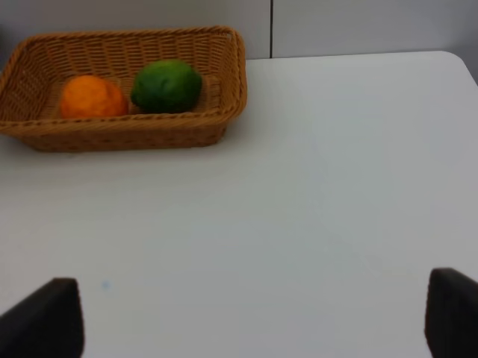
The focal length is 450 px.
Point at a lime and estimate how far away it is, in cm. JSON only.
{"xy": [166, 87], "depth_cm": 54.3}
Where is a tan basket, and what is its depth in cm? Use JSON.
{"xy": [43, 61], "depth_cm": 62.7}
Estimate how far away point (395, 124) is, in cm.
57.4
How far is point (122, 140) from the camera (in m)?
0.531
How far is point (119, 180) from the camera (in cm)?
52.0
